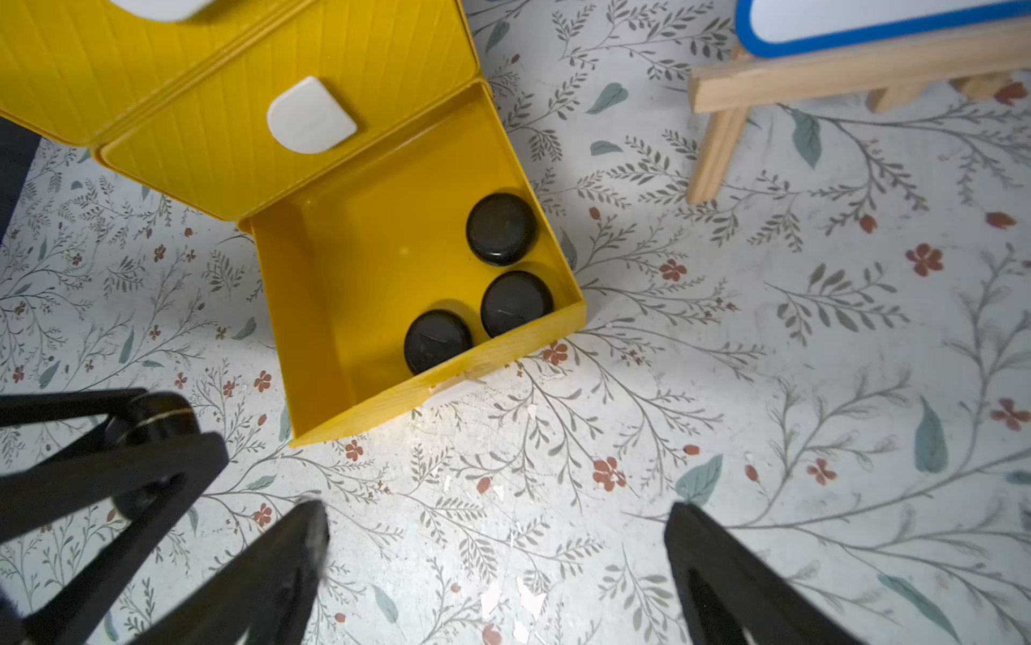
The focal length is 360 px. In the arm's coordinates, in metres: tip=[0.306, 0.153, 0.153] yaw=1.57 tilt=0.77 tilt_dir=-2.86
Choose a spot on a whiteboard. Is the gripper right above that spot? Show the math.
Whiteboard: pixel (782, 28)
Going straight down, the gripper lands at: (561, 464)
Gap right in the picture ≈ 0.114 m
Gap up in the picture ≈ 0.179 m
Picture right, in the arm's axes = (cos(yaw), sin(yaw)) = (cos(1.57), sin(1.57)) = (0.001, 1.000)
Picture up, in the arm's axes = (-sin(yaw), cos(yaw)) = (-1.000, 0.001)
Move = gap right * picture right + gap up * picture up = 0.114 * (0.001, 1.000) + 0.179 * (-1.000, 0.001) = (-0.179, 0.114) m
Target = tip + move = (0.306, 0.153) + (-0.179, 0.114) = (0.127, 0.267) m
Distance to move = sqrt((-0.179)^2 + 0.114^2) = 0.212 m
Lined up (within 0.02 m)? 0.212 >= 0.02, so no
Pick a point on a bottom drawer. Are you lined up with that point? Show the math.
Bottom drawer: pixel (367, 258)
Going straight down, the gripper lands at: (561, 464)
Gap right in the picture ≈ -0.151 m
Gap up in the picture ≈ 0.144 m
Picture right, in the arm's axes = (cos(yaw), sin(yaw)) = (cos(1.57), sin(1.57)) = (0.001, 1.000)
Picture up, in the arm's axes = (-sin(yaw), cos(yaw)) = (-1.000, 0.001)
Move = gap right * picture right + gap up * picture up = -0.151 * (0.001, 1.000) + 0.144 * (-1.000, 0.001) = (-0.144, -0.151) m
Target = tip + move = (0.306, 0.153) + (-0.144, -0.151) = (0.162, 0.002) m
Distance to move = sqrt((-0.144)^2 + (-0.151)^2) = 0.209 m
Lined up (within 0.02 m)? 0.209 >= 0.02, so no
